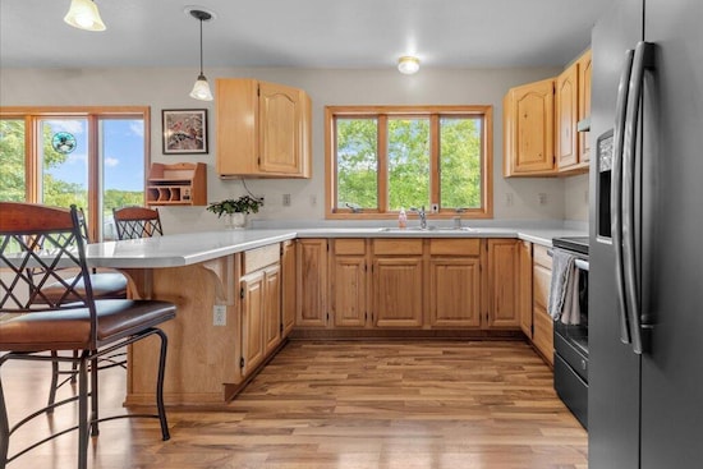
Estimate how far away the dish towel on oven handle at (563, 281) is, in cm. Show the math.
Edges: (564, 250), (563, 324)
Physical span ≈ 36.9 cm
Span in pixels = √((564 − 563)² + (324 − 250)²) = 74 px
Focal length ≈ 390 px
Distance from the camera = focal length × physical span / span in pixels = 390 × 36.9 / 74 = 194.5 cm
